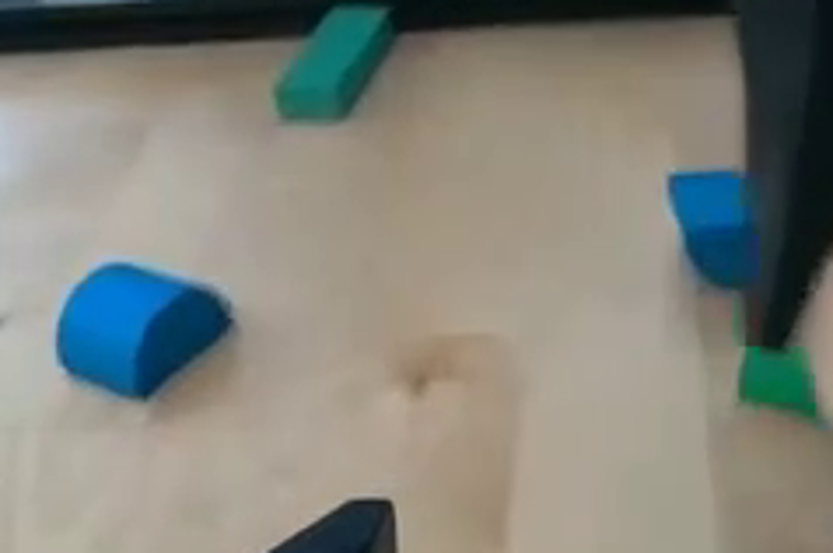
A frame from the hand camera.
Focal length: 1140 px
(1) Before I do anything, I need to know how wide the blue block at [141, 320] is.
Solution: 3.7 cm
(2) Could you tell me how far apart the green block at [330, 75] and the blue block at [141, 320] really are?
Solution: 15.4 cm
